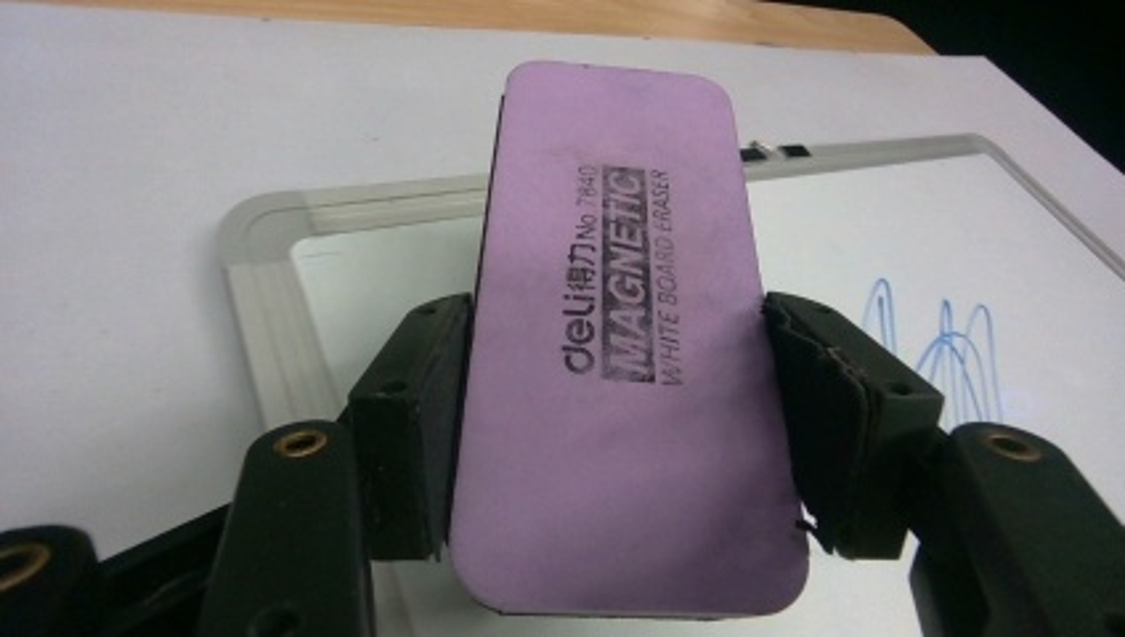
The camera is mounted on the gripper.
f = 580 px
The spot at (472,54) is 0 mm above the table.
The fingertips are 59 mm off the table.
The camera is 147 mm above the table.
